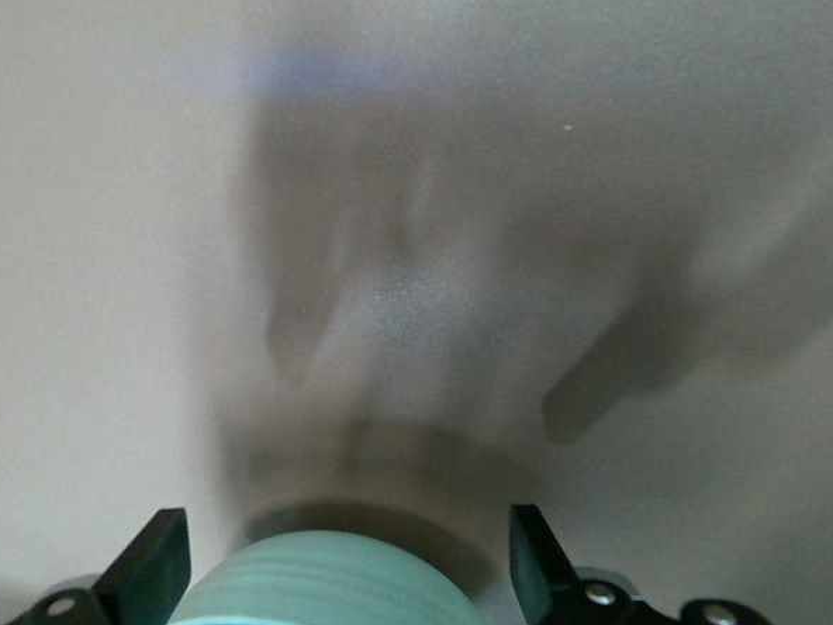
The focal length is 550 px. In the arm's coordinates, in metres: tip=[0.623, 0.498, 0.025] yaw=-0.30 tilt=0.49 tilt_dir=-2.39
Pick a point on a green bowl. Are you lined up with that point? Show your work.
Green bowl: pixel (314, 582)
Spot straight below the gripper: (374, 452)
Gap right in the picture ≈ -0.007 m
Gap up in the picture ≈ -0.015 m
Picture right, in the arm's axes = (cos(yaw), sin(yaw)) = (cos(-0.30), sin(-0.30)) = (0.955, -0.296)
Picture up, in the arm's axes = (-sin(yaw), cos(yaw)) = (0.296, 0.955)
Move = gap right × picture right + gap up × picture up = -0.007 × (0.955, -0.296) + (-0.015) × (0.296, 0.955) = (-0.011, -0.012) m
Target = tip + move = (0.623, 0.498) + (-0.011, -0.012) = (0.612, 0.486) m
Length of the move = √((-0.011)² + (-0.012)²) = 0.016 m
Lined up (within 0.02 m)? 0.016 < 0.02, so yes
